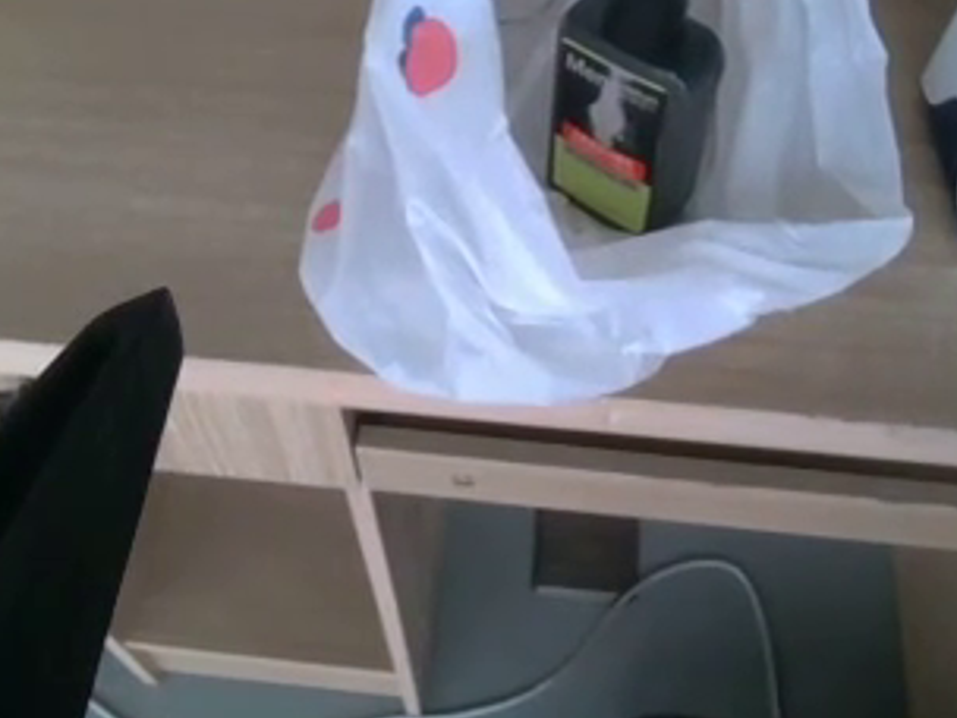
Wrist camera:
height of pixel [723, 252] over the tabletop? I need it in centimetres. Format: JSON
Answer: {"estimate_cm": 8.6}
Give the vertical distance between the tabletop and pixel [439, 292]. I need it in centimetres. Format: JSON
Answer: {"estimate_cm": 7.8}
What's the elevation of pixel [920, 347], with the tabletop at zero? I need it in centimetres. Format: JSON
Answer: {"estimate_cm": 0.0}
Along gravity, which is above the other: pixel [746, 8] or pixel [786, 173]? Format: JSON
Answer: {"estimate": "pixel [746, 8]"}
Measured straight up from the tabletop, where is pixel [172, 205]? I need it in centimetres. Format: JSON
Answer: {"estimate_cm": 0.0}
